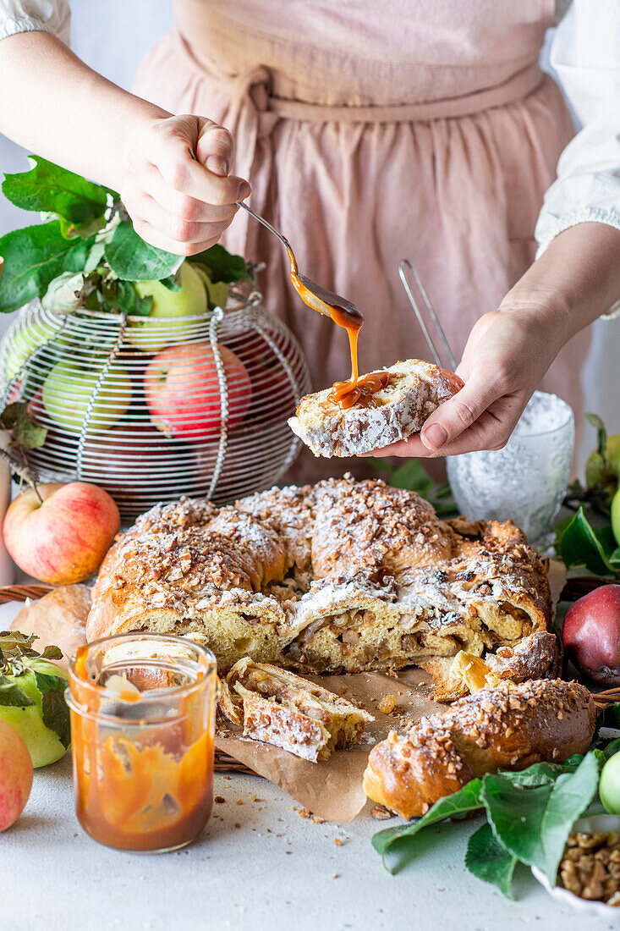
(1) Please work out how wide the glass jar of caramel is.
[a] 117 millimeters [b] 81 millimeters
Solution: b
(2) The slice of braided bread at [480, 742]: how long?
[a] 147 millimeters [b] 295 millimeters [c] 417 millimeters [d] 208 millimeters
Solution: a
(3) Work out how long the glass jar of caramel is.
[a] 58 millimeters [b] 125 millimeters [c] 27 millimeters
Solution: b
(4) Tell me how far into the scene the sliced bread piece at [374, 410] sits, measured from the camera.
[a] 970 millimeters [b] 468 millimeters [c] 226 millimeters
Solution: a
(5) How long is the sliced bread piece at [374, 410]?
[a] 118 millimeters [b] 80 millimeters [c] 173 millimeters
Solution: a
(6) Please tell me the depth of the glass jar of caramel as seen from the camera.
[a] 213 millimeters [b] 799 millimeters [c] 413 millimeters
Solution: b
